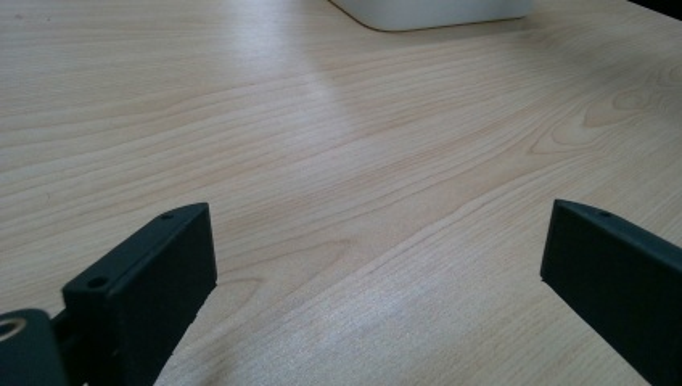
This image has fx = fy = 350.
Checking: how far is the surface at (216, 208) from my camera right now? 0.153m.
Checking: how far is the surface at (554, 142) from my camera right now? 0.231m.
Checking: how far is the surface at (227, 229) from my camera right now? 0.147m.
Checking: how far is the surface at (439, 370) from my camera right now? 0.121m.
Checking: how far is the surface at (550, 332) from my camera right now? 0.137m.
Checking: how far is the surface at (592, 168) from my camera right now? 0.217m.
